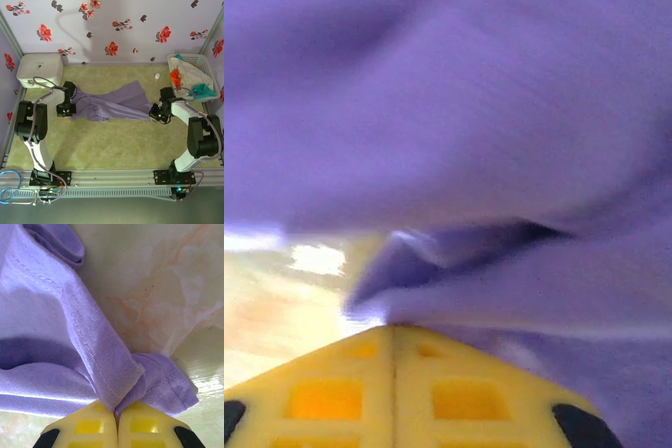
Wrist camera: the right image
What is the distance that the fingertips are from the purple cloth at (490,120)?
4.4 cm
